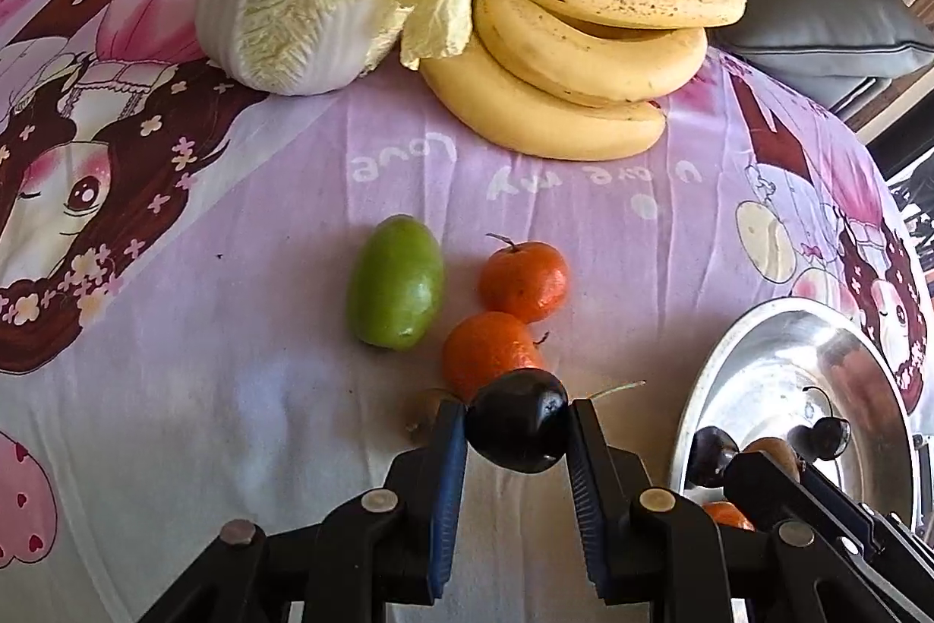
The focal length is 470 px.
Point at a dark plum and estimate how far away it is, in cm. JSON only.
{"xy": [519, 428], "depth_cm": 11.1}
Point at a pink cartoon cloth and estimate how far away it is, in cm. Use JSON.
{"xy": [133, 381], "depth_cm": 13.5}
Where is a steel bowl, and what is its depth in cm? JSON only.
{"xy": [885, 373], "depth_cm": 23.5}
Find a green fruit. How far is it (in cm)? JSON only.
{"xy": [397, 282], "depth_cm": 16.0}
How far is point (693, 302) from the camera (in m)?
0.23
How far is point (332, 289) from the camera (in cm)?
17.7
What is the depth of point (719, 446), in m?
0.19
